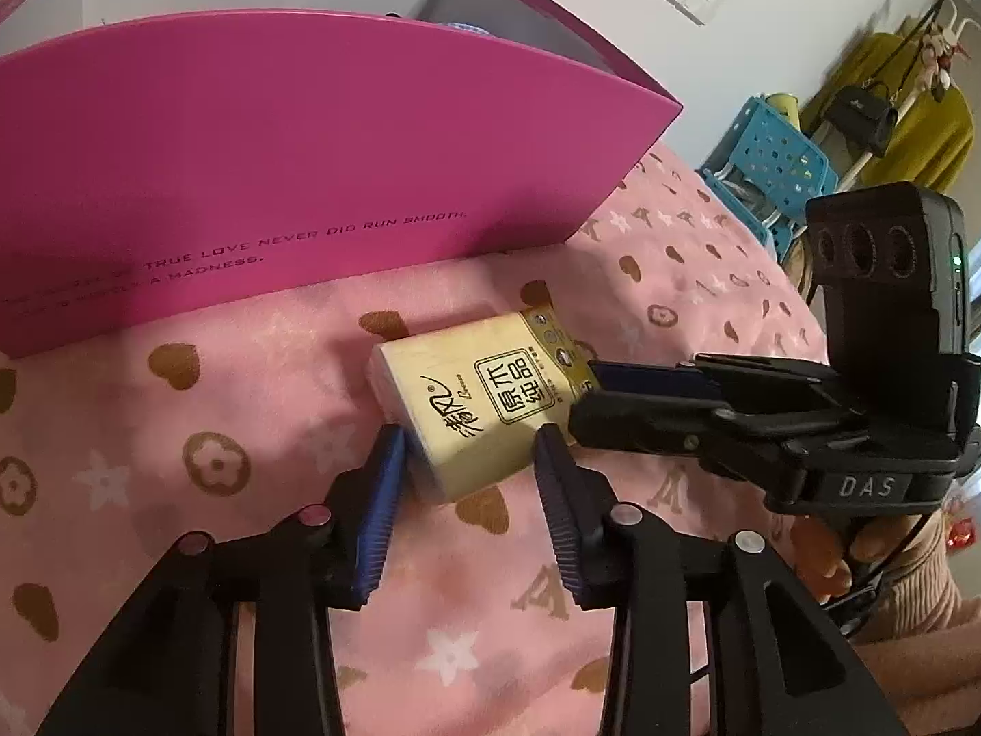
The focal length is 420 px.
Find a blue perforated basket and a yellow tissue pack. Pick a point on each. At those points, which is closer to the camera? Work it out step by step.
Blue perforated basket: at (778, 155), depth ≈ 64.1 cm
Yellow tissue pack: at (471, 401), depth ≈ 12.5 cm
Compare the depths: 12.5 < 64.1
Closer to the camera: yellow tissue pack
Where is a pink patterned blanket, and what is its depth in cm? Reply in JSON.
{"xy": [197, 463], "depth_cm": 10.3}
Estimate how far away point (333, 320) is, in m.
0.152
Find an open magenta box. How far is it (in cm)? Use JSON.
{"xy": [266, 176], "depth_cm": 9.9}
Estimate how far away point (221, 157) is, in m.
0.086
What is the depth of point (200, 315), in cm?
12.9
